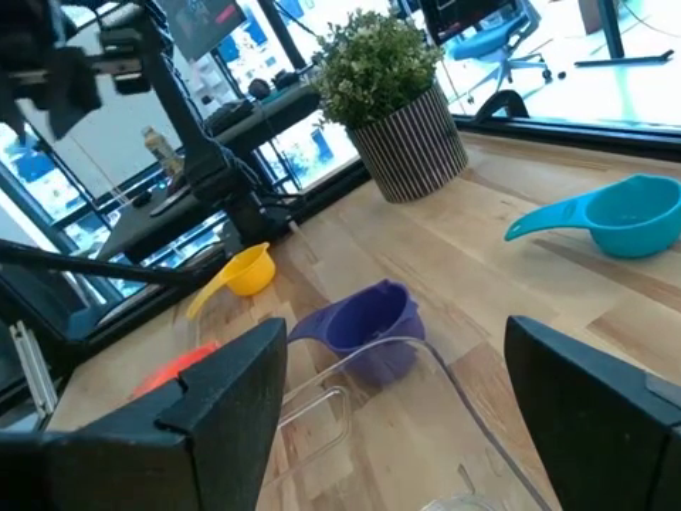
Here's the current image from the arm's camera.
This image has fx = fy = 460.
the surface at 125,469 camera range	4.5 centimeters
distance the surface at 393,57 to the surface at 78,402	60.1 centimeters
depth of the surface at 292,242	71.7 centimeters
